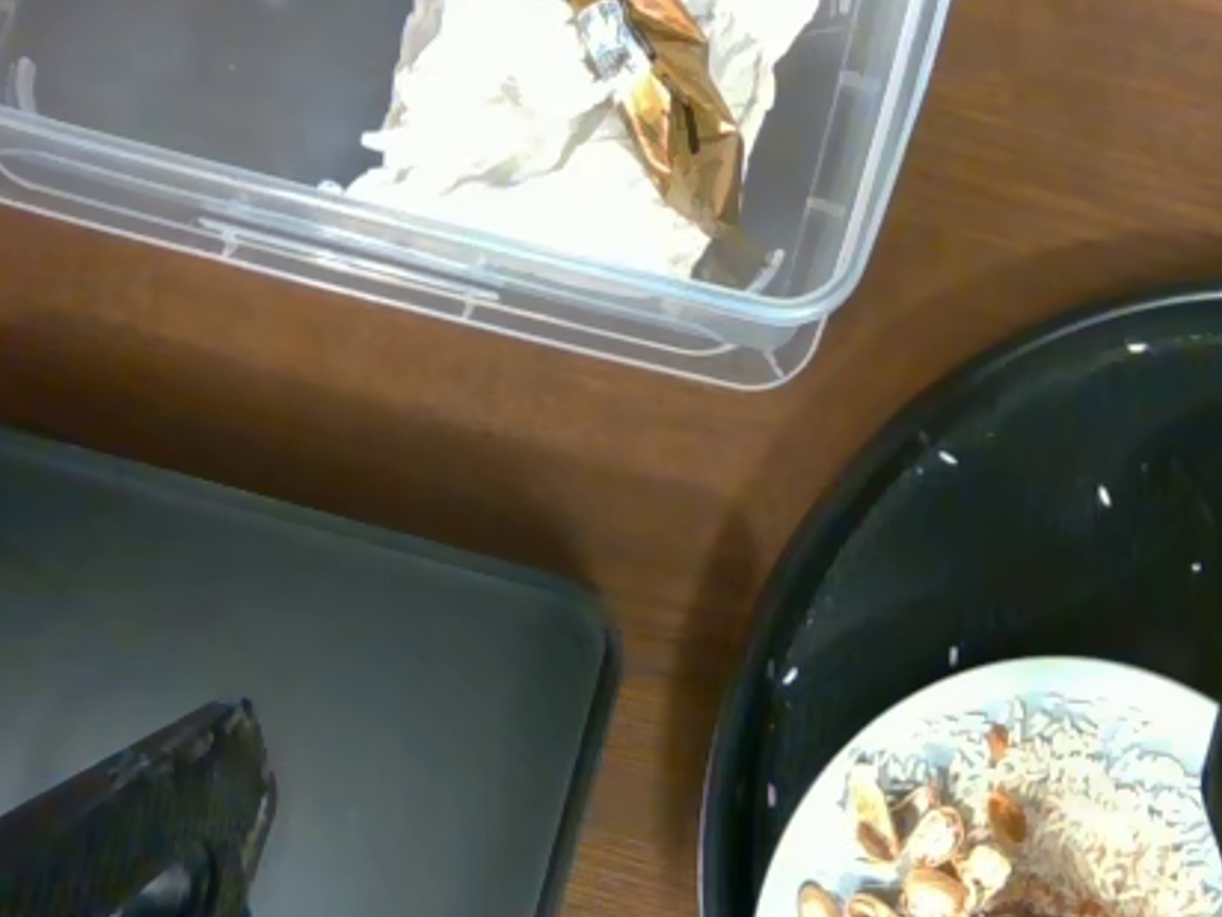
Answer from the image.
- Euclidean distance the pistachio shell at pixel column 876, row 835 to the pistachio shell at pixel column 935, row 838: 0.018 m
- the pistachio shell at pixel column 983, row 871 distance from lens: 0.289 m
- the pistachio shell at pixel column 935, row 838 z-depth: 0.293 m
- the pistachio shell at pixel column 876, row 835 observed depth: 0.295 m
